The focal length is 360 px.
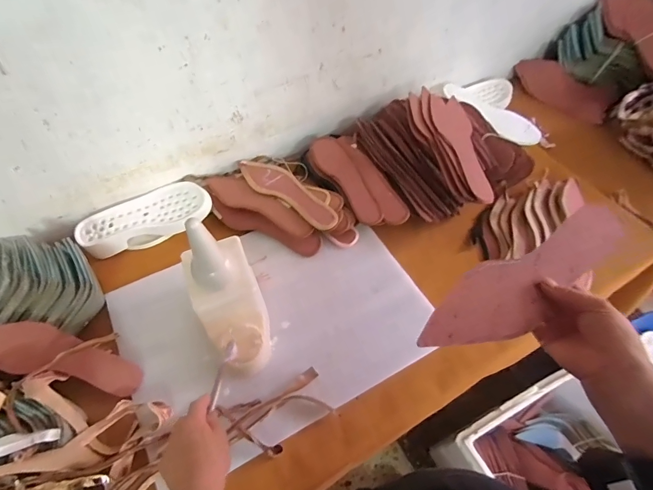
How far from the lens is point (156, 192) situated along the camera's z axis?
0.722 m

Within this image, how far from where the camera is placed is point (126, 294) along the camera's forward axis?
63.5 cm

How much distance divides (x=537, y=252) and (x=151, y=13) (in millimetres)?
594

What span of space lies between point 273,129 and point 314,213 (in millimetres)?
218

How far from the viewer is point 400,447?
1.119 metres

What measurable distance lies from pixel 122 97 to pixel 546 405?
4.237 feet

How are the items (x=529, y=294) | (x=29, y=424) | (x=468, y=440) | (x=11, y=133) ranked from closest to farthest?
(x=529, y=294) < (x=29, y=424) < (x=11, y=133) < (x=468, y=440)

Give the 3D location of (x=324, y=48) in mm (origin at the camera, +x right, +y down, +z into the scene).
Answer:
(-7, -373, 700)

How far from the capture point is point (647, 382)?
1.070ft

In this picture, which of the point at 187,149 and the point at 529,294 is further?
the point at 187,149

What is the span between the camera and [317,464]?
0.512m

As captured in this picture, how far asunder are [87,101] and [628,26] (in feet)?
4.255

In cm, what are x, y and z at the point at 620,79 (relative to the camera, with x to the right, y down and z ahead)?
(76.6, -43.0, 100.7)

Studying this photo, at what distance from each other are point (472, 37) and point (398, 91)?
24.1 cm

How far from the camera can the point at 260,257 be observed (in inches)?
27.42

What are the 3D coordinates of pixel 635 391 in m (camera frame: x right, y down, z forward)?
(0.271, 0.129, 0.329)

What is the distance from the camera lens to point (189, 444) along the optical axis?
364mm

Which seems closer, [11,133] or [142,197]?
[11,133]

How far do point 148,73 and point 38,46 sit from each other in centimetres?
14.2

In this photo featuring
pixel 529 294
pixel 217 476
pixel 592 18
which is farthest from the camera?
pixel 592 18

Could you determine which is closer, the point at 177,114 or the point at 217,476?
the point at 217,476

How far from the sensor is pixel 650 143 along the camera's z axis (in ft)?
2.975

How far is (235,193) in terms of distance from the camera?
28.92 inches
